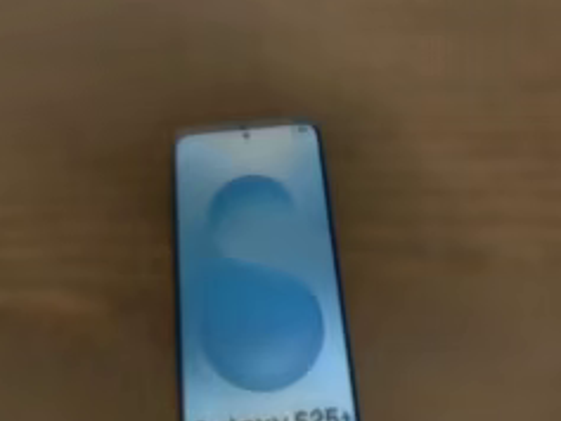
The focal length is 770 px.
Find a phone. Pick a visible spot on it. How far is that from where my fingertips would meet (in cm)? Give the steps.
Where the fingertips would meet: pixel (268, 389), depth ~ 9.5 cm
Phone: pixel (261, 337), depth ~ 33.7 cm
Forward = object depth - fingertip depth = 33.7 - 9.5 = 24.2 cm
Right of the fingertips ~ -0.5 cm
Down from the fingertips ~ 6.3 cm
Total distance = sqrt(forward**2 + right**2 + down**2) = sqrt(24.2**2 + (-0.5)**2 + 6.3**2) = 25.0 cm
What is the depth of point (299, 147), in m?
0.383
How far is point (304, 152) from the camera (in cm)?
38.2
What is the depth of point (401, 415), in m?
0.331
